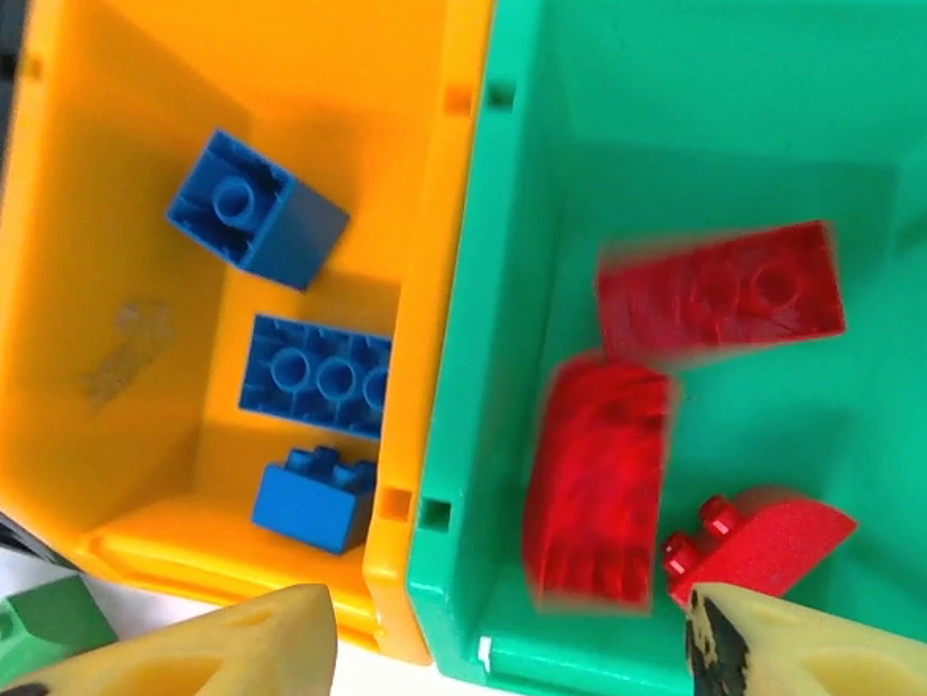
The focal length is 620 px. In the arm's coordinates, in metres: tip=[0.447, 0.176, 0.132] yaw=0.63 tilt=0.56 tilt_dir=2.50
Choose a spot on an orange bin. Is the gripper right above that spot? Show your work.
Orange bin: pixel (132, 455)
Going straight down, the gripper lands at: (556, 538)
Error right in the picture ≈ -0.138 m
Error up in the picture ≈ 0.020 m
Picture right, in the arm's axes = (cos(yaw), sin(yaw)) = (cos(0.63), sin(0.63)) = (0.808, 0.589)
Picture up, in the arm's axes = (-sin(yaw), cos(yaw)) = (-0.589, 0.808)
Move = error right × picture right + error up × picture up = -0.138 × (0.808, 0.589) + 0.020 × (-0.589, 0.808) = (-0.123, -0.065) m
Target = tip + move = (0.447, 0.176) + (-0.123, -0.065) = (0.324, 0.111) m
Length of the move = √((-0.123)² + (-0.065)²) = 0.139 m
Lined up (within 0.02 m)? 0.139 ≥ 0.02, so no
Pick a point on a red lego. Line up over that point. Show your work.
Red lego: pixel (766, 538)
Going straight down, the gripper lands at: (556, 538)
Error right in the picture ≈ 0.053 m
Error up in the picture ≈ 0.000 m
Picture right, in the arm's axes = (cos(yaw), sin(yaw)) = (cos(0.63), sin(0.63)) = (0.808, 0.589)
Picture up, in the arm's axes = (-sin(yaw), cos(yaw)) = (-0.589, 0.808)
Move = error right × picture right + error up × picture up = 0.053 × (0.808, 0.589) + 0.000 × (-0.589, 0.808) = (0.043, 0.031) m
Target = tip + move = (0.447, 0.176) + (0.043, 0.031) = (0.490, 0.207) m
Length of the move = √(0.043² + 0.031²) = 0.053 m
Lined up to begin with (within 0.02 m)? 0.053 ≥ 0.02, so no
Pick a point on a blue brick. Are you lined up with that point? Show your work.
Blue brick: pixel (238, 205)
Going straight down, the gripper lands at: (556, 538)
Error right in the picture ≈ -0.094 m
Error up in the picture ≈ 0.095 m
Picture right, in the arm's axes = (cos(yaw), sin(yaw)) = (cos(0.63), sin(0.63)) = (0.808, 0.589)
Picture up, in the arm's axes = (-sin(yaw), cos(yaw)) = (-0.589, 0.808)
Move = error right × picture right + error up × picture up = -0.094 × (0.808, 0.589) + 0.095 × (-0.589, 0.808) = (-0.132, 0.021) m
Target = tip + move = (0.447, 0.176) + (-0.132, 0.021) = (0.315, 0.197) m
Length of the move = √((-0.132)² + 0.021²) = 0.134 m
Lined up (within 0.02 m)? 0.134 ≥ 0.02, so no
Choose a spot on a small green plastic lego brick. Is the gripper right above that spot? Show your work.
Small green plastic lego brick: pixel (51, 622)
Going straight down, the gripper lands at: (556, 538)
Error right in the picture ≈ -0.187 m
Error up in the picture ≈ -0.041 m
Picture right, in the arm's axes = (cos(yaw), sin(yaw)) = (cos(0.63), sin(0.63)) = (0.808, 0.589)
Picture up, in the arm's axes = (-sin(yaw), cos(yaw)) = (-0.589, 0.808)
Move = error right × picture right + error up × picture up = -0.187 × (0.808, 0.589) + (-0.041) × (-0.589, 0.808) = (-0.127, -0.143) m
Target = tip + move = (0.447, 0.176) + (-0.127, -0.143) = (0.320, 0.033) m
Length of the move = √((-0.127)² + (-0.143)²) = 0.191 m
Lined up (within 0.02 m)? 0.191 ≥ 0.02, so no
